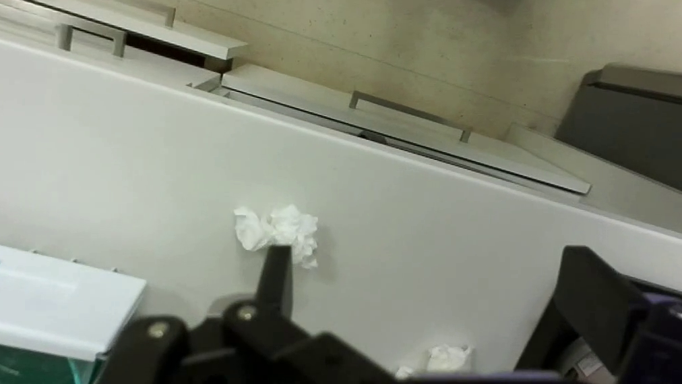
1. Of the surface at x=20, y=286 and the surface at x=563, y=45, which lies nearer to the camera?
The surface at x=20, y=286.
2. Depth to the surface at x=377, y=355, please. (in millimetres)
Approx. 493 mm.
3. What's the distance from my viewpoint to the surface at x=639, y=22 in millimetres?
Approx. 1198 mm.
